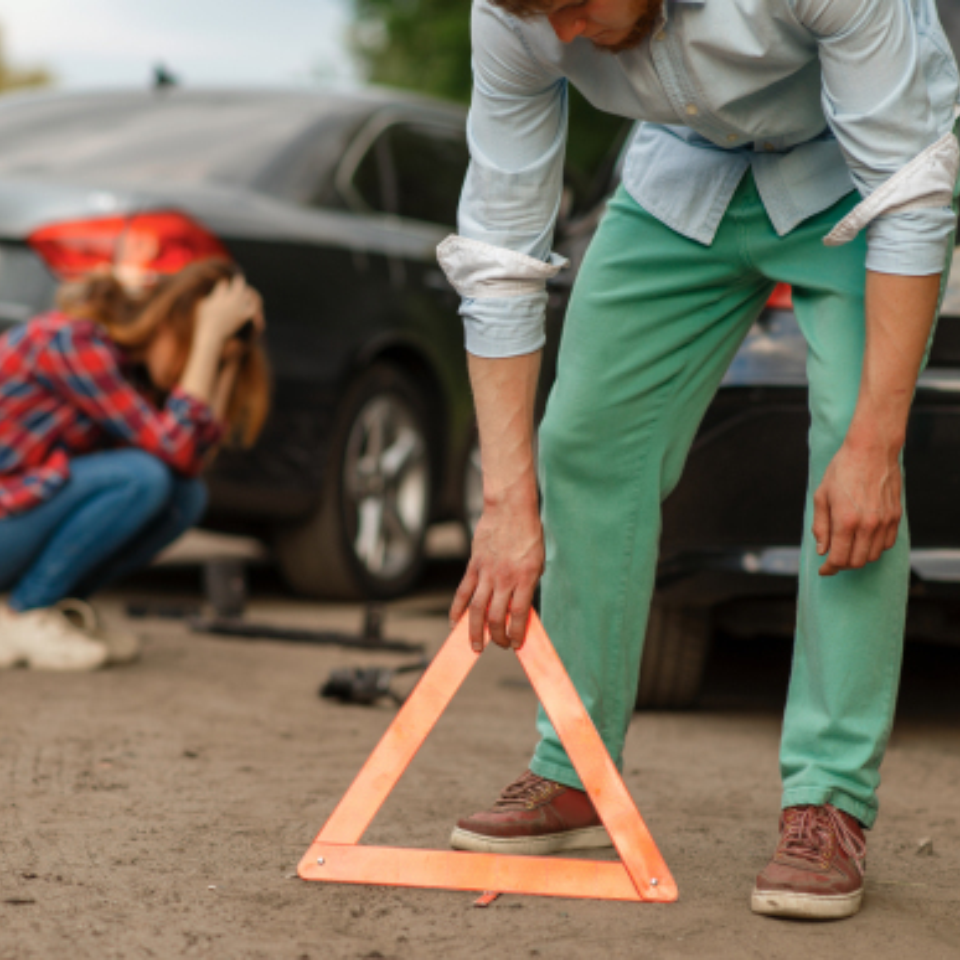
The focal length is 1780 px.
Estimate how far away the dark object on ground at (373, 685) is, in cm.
397.9
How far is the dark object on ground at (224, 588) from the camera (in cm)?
504.7
